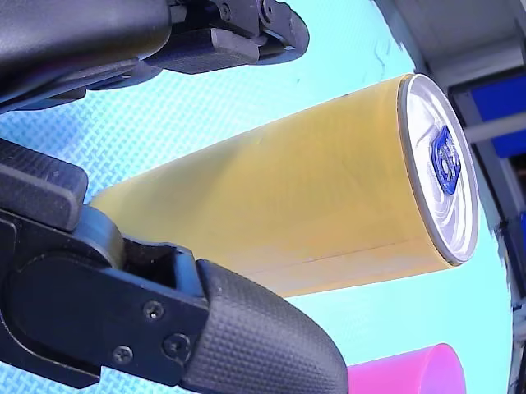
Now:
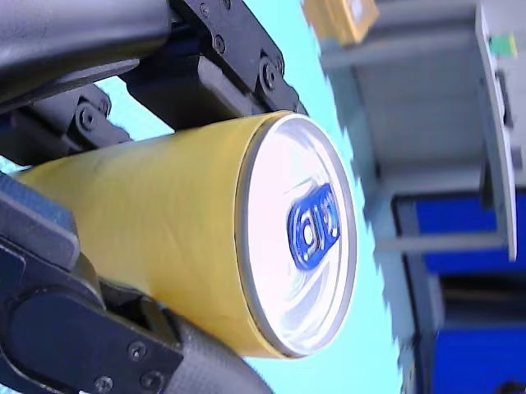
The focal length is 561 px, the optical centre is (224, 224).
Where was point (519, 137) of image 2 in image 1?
out of view
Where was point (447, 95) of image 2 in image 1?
out of view
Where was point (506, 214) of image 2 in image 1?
out of view
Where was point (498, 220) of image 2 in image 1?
out of view
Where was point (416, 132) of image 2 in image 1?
[453, 26]
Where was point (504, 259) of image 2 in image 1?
out of view
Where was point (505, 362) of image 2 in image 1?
out of view
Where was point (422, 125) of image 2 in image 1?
[457, 18]
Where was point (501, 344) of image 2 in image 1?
out of view
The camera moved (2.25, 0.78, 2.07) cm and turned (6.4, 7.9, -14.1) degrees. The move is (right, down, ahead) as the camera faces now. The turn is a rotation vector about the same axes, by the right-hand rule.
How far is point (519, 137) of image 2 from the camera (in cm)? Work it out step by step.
Same point in image 1: out of view, so can't triangulate
Estimated depth ~ 218.0 cm
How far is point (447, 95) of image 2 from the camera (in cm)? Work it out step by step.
Same point in image 1: out of view, so can't triangulate
Estimated depth ~ 222.6 cm
